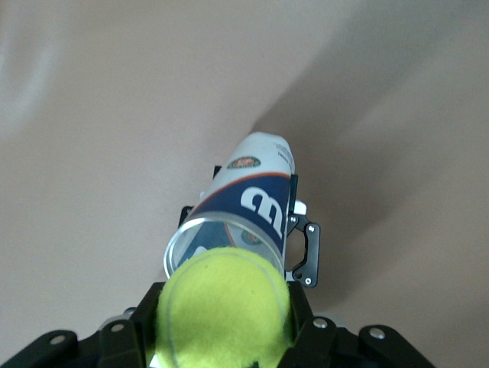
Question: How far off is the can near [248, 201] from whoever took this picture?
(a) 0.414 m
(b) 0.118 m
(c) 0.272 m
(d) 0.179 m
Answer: d

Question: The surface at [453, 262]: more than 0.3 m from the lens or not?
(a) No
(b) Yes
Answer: b

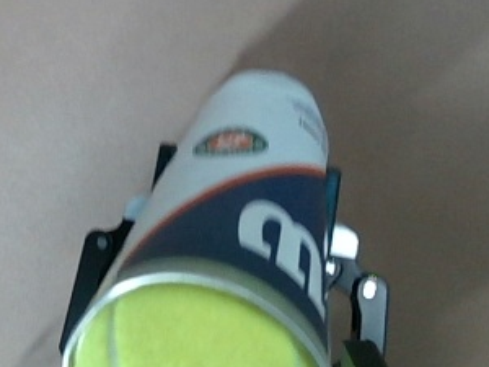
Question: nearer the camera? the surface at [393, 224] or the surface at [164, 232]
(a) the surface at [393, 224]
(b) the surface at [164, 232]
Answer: b

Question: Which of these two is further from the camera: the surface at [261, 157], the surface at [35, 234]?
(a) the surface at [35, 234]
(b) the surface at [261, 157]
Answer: a

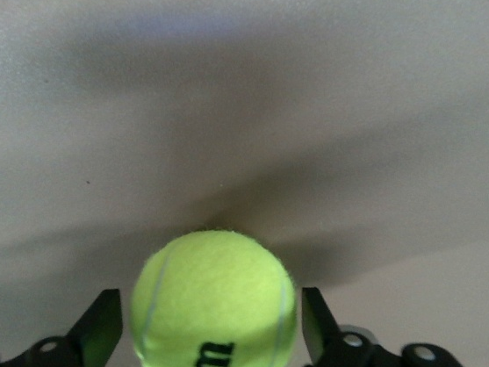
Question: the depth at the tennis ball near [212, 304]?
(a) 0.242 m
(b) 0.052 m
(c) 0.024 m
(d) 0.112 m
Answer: d

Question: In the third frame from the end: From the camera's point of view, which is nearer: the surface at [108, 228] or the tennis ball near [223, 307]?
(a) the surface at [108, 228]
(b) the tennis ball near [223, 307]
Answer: b

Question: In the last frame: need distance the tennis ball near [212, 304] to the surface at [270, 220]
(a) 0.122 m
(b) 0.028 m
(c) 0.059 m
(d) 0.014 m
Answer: c

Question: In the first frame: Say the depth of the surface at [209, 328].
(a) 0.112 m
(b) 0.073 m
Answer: a

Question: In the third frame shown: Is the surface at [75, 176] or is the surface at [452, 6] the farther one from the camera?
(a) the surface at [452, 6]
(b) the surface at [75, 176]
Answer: b

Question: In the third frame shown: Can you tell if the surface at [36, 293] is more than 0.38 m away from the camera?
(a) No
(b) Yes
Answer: a

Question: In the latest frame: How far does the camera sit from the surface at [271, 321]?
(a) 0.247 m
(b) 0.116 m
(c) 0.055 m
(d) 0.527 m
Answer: b

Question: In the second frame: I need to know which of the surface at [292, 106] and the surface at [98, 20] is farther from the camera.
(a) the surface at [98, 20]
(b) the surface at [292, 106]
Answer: a

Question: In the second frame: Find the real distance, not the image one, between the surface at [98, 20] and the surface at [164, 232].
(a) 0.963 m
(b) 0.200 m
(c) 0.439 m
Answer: b

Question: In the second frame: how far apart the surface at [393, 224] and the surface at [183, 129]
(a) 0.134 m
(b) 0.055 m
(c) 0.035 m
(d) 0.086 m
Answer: a

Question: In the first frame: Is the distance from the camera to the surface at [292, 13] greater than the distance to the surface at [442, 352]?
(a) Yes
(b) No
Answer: b

